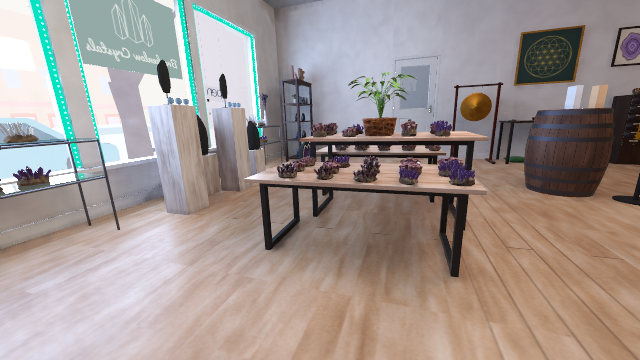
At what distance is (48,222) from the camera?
86.24 inches

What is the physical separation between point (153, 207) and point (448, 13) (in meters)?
5.747

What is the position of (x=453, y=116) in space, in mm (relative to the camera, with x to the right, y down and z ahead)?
(2495, -1187, 4742)

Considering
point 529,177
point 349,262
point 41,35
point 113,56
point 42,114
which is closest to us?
point 349,262

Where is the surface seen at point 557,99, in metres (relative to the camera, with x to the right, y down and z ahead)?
(4.221, -1.431, 4.510)

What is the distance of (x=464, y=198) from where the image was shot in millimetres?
1314

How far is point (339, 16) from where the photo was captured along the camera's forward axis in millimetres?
5301

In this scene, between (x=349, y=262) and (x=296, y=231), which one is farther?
(x=296, y=231)

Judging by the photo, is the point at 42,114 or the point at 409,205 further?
the point at 42,114

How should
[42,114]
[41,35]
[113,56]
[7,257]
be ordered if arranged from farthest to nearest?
[42,114]
[113,56]
[41,35]
[7,257]

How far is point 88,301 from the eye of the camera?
1.329 m

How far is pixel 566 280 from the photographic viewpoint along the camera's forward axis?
1.364 m

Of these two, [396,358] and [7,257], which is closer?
[396,358]

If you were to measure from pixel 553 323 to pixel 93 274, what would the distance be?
2.453 m

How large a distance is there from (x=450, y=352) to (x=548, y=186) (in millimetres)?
2723

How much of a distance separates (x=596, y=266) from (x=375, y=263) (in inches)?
49.89

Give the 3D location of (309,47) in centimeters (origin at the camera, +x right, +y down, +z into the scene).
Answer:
(-23.3, -294.3, 563.6)

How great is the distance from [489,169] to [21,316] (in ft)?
16.935

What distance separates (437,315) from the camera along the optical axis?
45.53 inches

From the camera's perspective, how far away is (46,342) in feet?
3.556

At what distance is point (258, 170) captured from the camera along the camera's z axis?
3733 mm

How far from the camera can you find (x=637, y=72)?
4.117m

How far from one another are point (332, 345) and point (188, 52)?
398.0 centimetres
